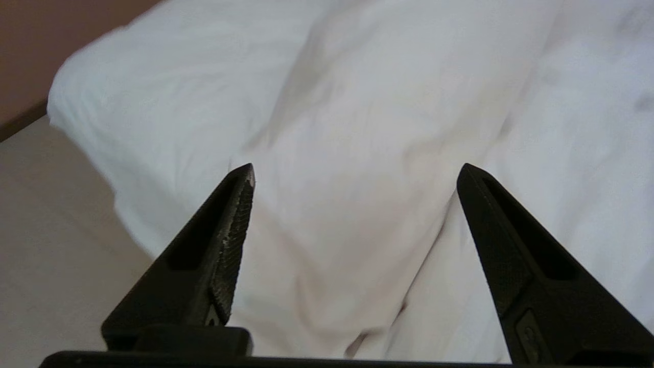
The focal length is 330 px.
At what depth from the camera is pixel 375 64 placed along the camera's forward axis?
355mm

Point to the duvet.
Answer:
(357,168)

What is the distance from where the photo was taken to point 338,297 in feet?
0.905

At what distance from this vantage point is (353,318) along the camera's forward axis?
0.269 metres

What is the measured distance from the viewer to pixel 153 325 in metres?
0.061

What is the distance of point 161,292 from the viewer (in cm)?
7.1

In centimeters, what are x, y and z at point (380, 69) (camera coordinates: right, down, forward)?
(5.7, -12.7, 35.5)

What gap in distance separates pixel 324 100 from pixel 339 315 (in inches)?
8.14

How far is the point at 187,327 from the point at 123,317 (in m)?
0.016

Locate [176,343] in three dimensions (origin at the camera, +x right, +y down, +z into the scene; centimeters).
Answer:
(-2.7, 2.7, 5.8)

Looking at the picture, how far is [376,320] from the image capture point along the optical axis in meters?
0.268

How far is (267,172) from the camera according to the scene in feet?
1.053

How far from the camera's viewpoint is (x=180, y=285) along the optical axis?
0.073 m
